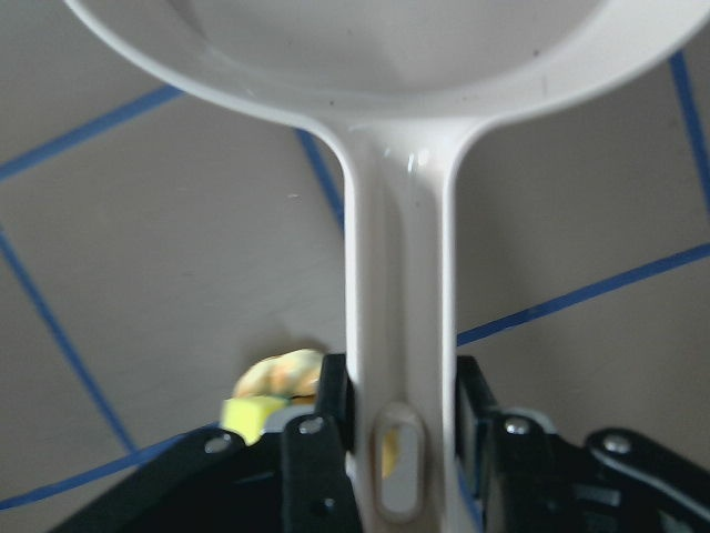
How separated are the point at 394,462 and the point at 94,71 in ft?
1.057

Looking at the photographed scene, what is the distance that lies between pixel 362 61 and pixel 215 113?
199 millimetres

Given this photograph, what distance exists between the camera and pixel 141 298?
36.7 cm

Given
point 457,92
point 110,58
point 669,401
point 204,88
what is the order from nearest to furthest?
1. point 204,88
2. point 457,92
3. point 110,58
4. point 669,401

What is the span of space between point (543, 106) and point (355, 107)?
5.2cm

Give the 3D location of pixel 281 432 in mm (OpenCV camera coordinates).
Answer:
(-16, 35, 107)

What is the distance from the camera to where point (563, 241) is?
0.352 metres

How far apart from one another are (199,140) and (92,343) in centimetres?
16.9

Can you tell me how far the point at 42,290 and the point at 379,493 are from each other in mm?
327

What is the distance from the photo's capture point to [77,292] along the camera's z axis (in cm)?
36.7

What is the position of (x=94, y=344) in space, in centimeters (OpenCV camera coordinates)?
(-19.4, 5.8, 37.5)

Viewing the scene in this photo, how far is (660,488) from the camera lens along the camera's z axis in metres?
0.092

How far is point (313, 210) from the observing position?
0.352 meters

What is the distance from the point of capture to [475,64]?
167 mm

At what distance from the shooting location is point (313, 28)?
167 mm

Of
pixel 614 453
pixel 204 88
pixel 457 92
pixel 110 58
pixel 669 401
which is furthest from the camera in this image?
pixel 669 401

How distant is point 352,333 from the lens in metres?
0.142

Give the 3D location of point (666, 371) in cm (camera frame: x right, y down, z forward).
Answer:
(22.0, 7.6, 36.7)

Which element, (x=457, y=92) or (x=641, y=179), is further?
(x=641, y=179)

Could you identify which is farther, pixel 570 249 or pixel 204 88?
pixel 570 249

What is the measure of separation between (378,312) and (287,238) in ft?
0.728

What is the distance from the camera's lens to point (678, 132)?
0.337 m

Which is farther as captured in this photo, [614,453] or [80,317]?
[80,317]
